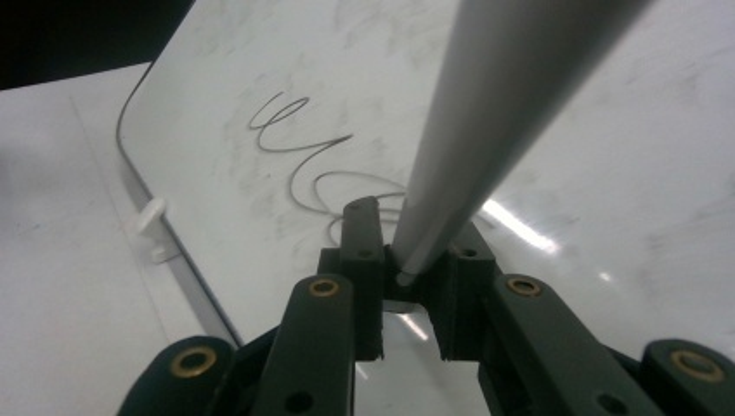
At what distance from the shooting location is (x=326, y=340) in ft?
0.186

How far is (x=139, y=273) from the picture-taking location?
21.0cm

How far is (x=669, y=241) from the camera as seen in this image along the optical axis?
0.089 meters

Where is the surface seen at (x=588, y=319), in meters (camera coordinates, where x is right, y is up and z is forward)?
(0.055, -0.028, 0.092)

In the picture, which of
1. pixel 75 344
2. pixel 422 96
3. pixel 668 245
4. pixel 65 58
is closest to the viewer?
pixel 668 245

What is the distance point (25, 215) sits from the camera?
9.57 inches

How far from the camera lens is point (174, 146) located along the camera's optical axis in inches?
8.46

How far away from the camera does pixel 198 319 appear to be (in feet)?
0.618

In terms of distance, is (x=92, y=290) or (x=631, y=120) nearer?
(x=631, y=120)

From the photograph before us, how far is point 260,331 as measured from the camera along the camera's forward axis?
140mm

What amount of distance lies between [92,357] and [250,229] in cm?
9.8

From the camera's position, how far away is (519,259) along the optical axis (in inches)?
4.11

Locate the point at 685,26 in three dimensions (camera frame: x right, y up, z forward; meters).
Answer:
(0.085, 0.048, 0.100)

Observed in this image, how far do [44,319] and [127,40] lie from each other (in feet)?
1.227

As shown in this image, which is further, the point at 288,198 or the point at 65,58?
the point at 65,58

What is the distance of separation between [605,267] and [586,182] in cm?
2.3

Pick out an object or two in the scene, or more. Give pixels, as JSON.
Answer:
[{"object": "grey marker", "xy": [503, 111]}]

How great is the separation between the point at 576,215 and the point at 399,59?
0.290 feet
